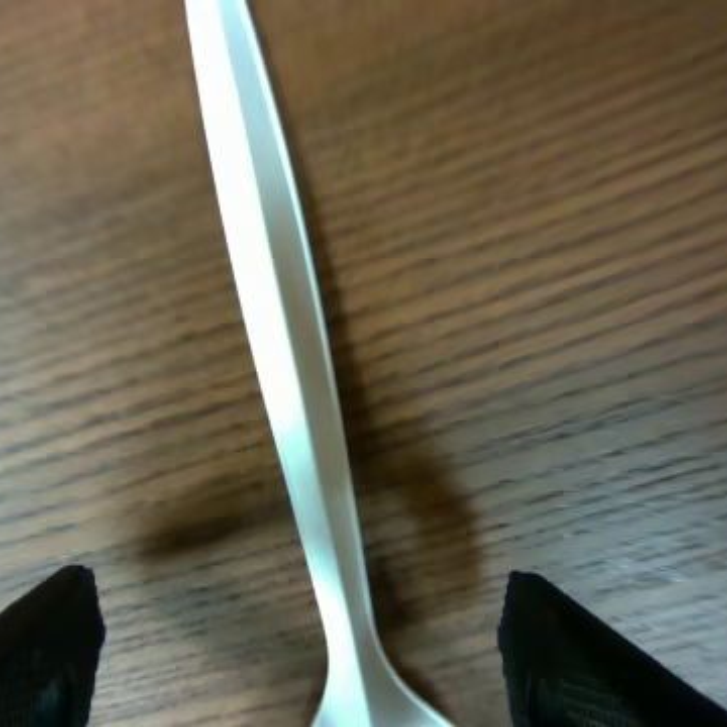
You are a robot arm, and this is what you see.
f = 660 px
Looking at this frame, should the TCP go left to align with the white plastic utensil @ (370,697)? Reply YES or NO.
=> NO.
